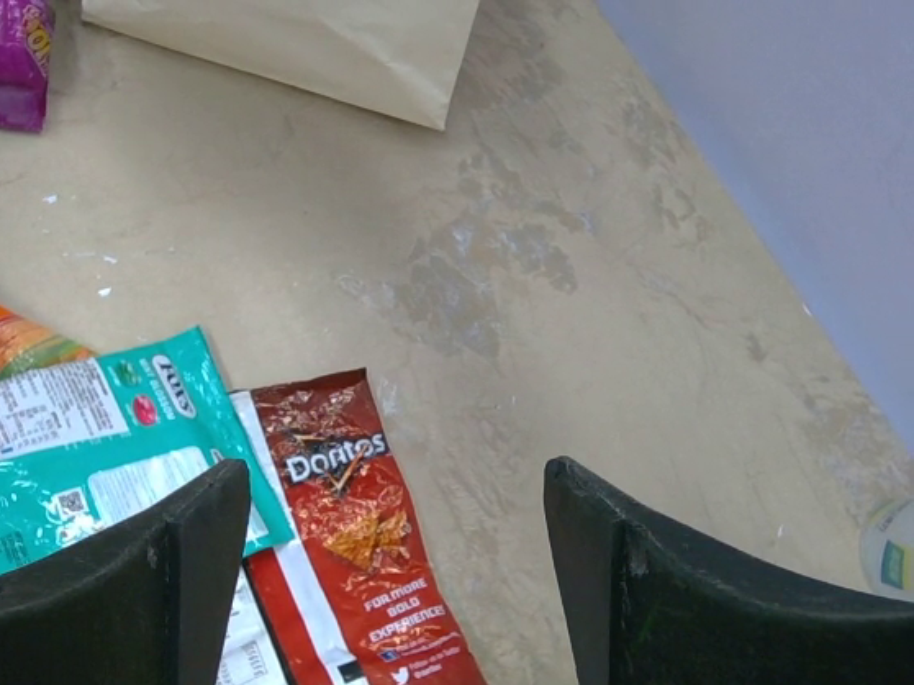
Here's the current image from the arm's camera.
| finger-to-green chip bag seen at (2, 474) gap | 22.4 cm. |
